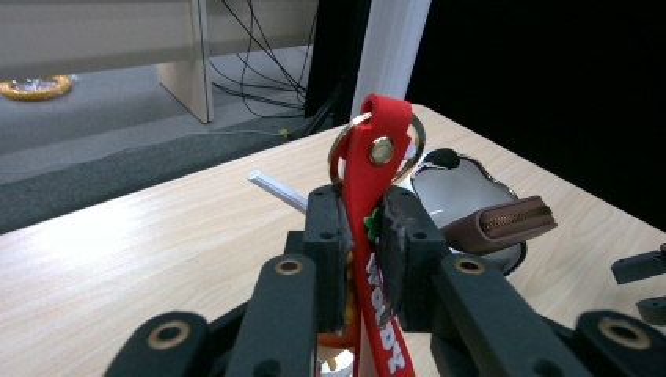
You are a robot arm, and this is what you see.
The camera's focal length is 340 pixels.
For this image, determine the depth of the red key strap near (374, 189).
It's about 0.10 meters away.
Is the gap between the camera and point (25, 203) smaller than 0.6 meters? Yes or no?
No.
please estimate depth for point (10, 200)
I'd say 1.16 meters.
Point (434, 173) is how far from the camera?
Its depth is about 0.29 meters.
How far off is point (303, 88) from the red key strap near (374, 189)?
2.10 meters or so.
